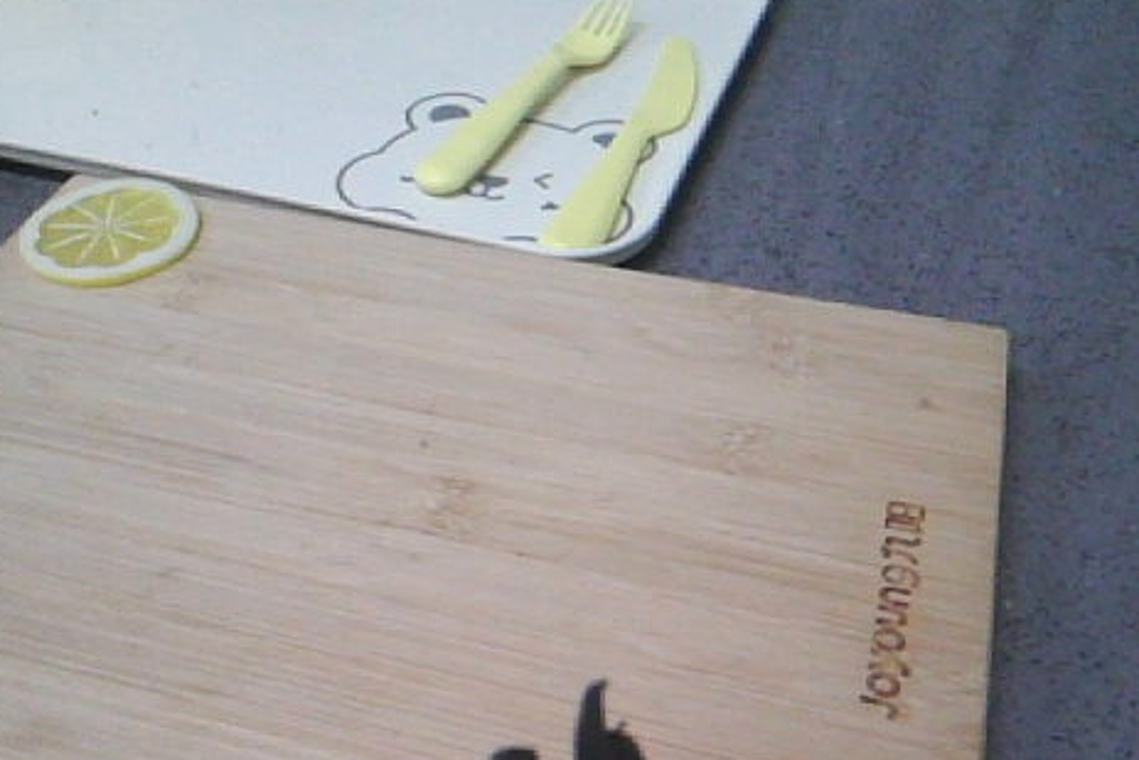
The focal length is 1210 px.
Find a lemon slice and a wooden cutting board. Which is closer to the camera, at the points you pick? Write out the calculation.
Lemon slice: at (124, 227), depth ≈ 41.4 cm
Wooden cutting board: at (178, 584), depth ≈ 31.2 cm
Compare the depths: 31.2 < 41.4
Answer: wooden cutting board
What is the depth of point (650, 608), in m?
0.305
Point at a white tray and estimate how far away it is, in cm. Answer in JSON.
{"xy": [293, 77], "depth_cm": 51.9}
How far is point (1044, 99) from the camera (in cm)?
51.1
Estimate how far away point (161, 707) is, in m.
0.287
